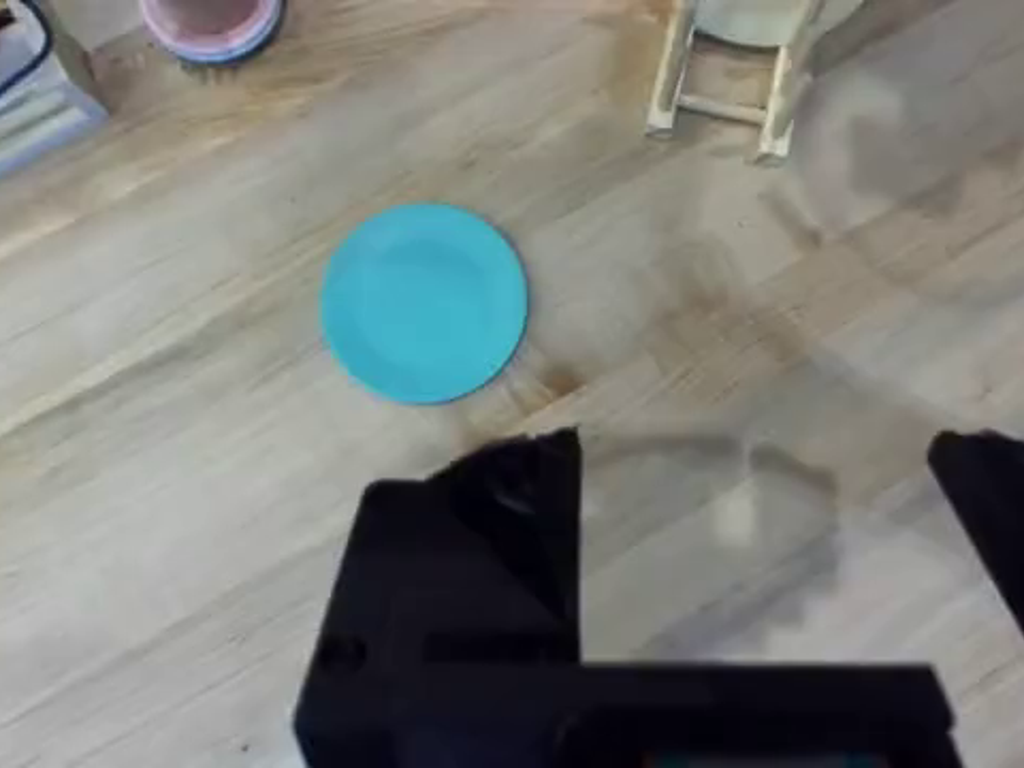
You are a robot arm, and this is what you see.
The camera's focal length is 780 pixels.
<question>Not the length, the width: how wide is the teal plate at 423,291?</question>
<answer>4.5 in</answer>
